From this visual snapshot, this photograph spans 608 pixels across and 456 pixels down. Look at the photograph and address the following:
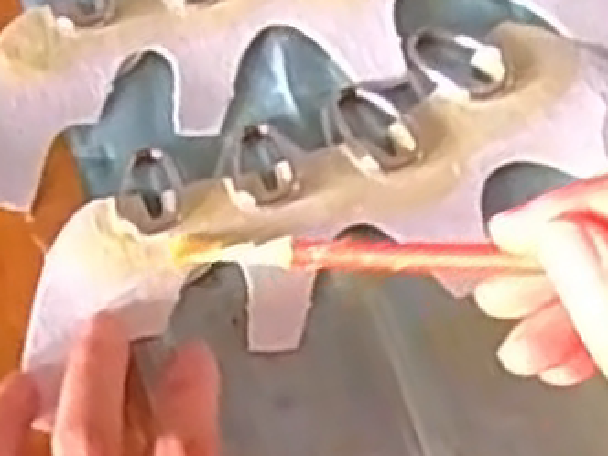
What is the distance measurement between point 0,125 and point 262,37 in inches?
3.24

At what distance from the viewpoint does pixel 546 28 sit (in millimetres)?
420

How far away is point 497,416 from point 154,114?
12.8 cm

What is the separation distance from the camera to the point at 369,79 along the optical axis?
411mm

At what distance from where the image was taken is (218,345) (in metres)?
0.376

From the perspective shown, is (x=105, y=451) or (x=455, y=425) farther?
(x=455, y=425)

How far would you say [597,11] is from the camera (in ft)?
1.387

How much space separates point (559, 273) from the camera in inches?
11.18

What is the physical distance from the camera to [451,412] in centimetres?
37.7

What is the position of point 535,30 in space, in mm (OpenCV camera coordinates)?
(69, -59, 417)

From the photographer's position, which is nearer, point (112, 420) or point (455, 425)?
point (112, 420)

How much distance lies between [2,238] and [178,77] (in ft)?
0.228

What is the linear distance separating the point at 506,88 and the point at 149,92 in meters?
0.105

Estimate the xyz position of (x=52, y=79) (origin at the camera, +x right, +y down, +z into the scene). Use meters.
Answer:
(-0.073, -0.043, 0.397)

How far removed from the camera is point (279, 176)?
39.4 cm

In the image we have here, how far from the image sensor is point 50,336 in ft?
1.220

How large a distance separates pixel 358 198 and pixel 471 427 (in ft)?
0.228

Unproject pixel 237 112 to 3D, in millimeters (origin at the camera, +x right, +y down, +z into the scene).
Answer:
(-19, -34, 403)

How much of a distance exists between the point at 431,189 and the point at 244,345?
2.74 inches

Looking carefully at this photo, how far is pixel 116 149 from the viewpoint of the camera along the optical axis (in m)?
0.397
